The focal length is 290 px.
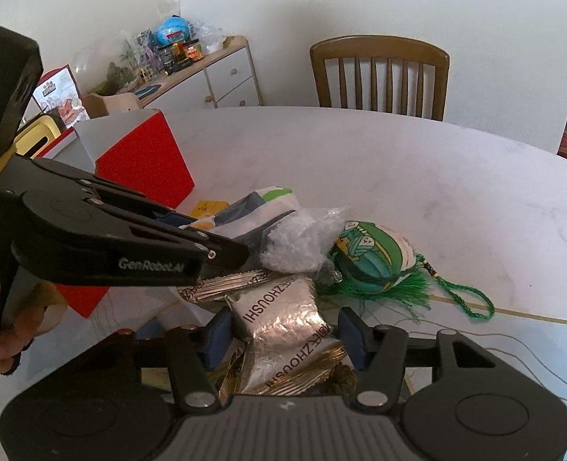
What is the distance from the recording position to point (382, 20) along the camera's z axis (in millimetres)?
762

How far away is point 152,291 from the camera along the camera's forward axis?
0.815 feet

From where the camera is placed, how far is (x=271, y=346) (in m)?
0.120

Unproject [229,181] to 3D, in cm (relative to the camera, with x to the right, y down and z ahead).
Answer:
(-6.4, -5.9, 34.4)

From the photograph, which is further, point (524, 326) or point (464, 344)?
point (524, 326)

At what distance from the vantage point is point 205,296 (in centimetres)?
14.7

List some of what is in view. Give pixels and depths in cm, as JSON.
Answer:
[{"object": "chair", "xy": [380, 48], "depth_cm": 75.0}, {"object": "silver foil packet", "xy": [285, 323], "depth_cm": 12.5}]

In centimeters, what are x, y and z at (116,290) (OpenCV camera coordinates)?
(-16.9, 5.8, 25.8)

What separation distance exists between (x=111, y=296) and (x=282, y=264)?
7.85 inches

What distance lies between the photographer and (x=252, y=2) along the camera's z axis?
85.8cm

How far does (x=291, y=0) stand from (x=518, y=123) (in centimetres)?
93.6

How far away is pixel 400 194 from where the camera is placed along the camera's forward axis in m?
0.276

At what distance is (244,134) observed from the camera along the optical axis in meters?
0.425

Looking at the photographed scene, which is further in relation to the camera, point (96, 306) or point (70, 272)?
point (96, 306)

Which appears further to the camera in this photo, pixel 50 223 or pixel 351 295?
pixel 351 295

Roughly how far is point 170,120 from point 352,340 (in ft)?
1.928

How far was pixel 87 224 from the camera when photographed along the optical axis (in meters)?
0.087
